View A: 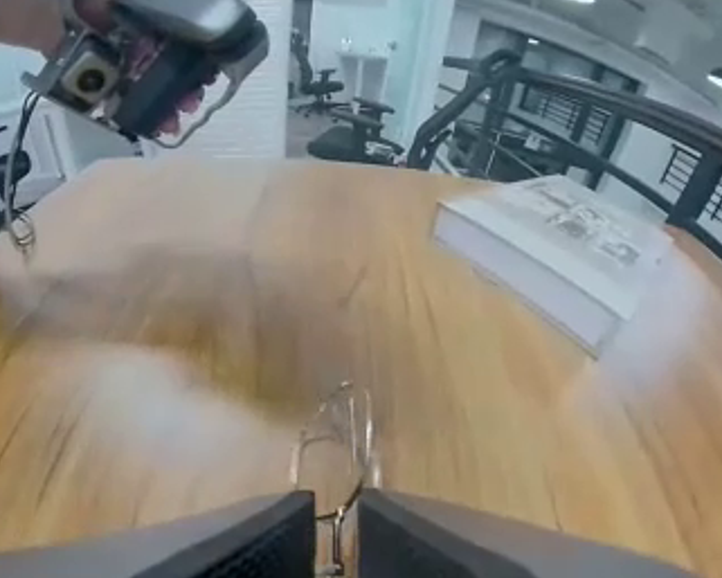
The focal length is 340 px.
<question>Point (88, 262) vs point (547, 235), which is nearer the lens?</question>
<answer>point (88, 262)</answer>
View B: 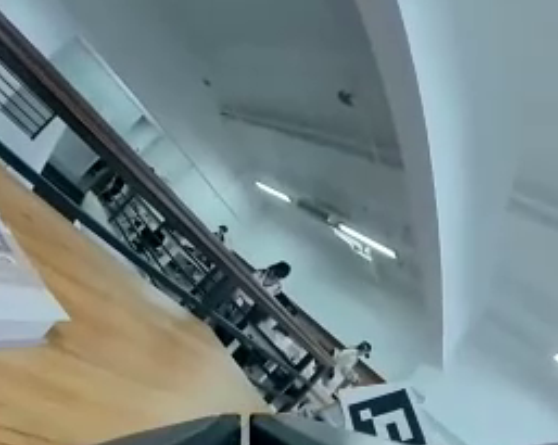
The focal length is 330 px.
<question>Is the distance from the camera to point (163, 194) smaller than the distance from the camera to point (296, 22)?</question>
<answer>yep</answer>
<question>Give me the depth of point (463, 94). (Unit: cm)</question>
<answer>approx. 176.0 cm</answer>
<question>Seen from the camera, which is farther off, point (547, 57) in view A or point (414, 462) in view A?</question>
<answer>point (547, 57) in view A</answer>
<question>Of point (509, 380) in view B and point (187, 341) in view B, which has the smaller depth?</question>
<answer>point (187, 341) in view B</answer>
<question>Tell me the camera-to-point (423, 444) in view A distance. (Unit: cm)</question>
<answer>approx. 14.8 cm</answer>
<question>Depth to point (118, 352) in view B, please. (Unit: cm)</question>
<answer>approx. 37.4 cm</answer>
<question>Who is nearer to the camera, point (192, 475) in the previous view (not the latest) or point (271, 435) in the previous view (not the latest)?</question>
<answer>point (192, 475) in the previous view (not the latest)</answer>
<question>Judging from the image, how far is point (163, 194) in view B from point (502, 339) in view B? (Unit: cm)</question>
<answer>approx. 576.8 cm</answer>
